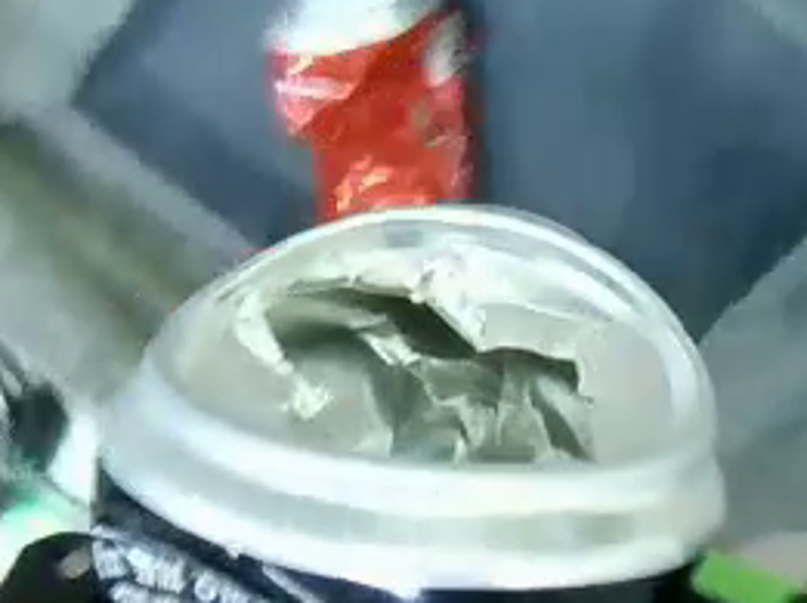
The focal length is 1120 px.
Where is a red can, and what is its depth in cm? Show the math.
Location: (375, 97)
Opposite edges: (274, 100), (470, 71)
Size in the image = √((470 − 274)² + (100 − 71)²) = 198 px
True size ≈ 5.5 cm
Distance from the camera = focal length × true size / size in the image = 1120 × 5.5 / 198 = 31.1 cm
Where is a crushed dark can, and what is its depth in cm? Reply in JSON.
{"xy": [406, 477], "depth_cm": 9.6}
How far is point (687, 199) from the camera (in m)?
0.335
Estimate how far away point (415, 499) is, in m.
0.094
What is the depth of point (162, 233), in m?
0.350
